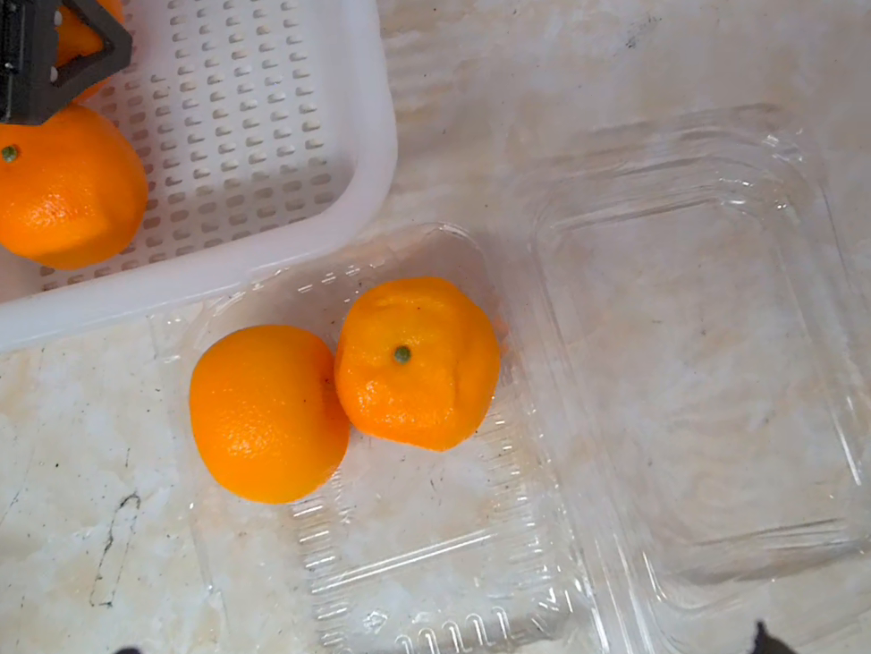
Operator: Would the orange near <269, 425> make it through a 3 cm-wide passage?
Robot: no
